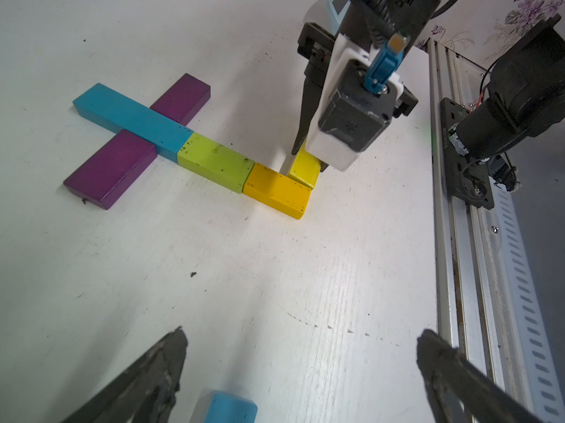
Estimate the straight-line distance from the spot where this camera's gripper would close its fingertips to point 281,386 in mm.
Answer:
100

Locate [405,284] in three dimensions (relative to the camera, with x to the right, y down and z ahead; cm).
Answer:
(12.3, 6.9, 22.8)

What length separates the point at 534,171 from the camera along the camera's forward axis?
15.13 inches

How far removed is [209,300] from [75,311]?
0.260 feet

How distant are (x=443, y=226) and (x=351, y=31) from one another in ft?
0.755

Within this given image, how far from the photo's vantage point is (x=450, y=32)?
0.491m

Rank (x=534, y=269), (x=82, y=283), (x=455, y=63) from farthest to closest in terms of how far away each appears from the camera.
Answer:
(x=455, y=63)
(x=534, y=269)
(x=82, y=283)

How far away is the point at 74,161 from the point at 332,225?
22.4 centimetres

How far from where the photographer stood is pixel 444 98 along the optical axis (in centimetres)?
39.1

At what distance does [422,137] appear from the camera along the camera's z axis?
34.1 cm

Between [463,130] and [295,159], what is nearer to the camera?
[295,159]

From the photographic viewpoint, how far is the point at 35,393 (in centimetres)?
14.3

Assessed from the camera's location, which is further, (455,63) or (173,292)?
(455,63)

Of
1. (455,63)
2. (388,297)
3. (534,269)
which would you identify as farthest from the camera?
(455,63)

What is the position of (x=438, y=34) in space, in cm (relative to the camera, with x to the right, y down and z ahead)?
(35.1, -37.4, 50.2)

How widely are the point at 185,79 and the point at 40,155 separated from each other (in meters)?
0.133

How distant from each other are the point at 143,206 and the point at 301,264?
0.137 meters

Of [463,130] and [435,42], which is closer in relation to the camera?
[463,130]

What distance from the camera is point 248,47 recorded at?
32.2 cm

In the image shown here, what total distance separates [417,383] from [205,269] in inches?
7.69

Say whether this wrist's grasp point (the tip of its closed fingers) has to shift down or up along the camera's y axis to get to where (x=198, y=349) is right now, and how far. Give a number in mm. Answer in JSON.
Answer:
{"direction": "down", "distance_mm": 39}

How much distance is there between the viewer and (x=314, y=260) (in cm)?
21.5

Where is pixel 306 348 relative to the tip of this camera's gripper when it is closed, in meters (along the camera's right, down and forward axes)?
(0.011, 0.049, 0.087)

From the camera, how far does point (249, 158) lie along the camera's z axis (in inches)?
9.67

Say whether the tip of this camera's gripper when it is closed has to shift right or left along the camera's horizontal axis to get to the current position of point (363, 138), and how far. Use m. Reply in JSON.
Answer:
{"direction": "right", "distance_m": 0.038}

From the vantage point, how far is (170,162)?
222mm

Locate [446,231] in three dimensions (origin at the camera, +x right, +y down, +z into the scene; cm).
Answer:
(19.8, 2.2, 27.1)
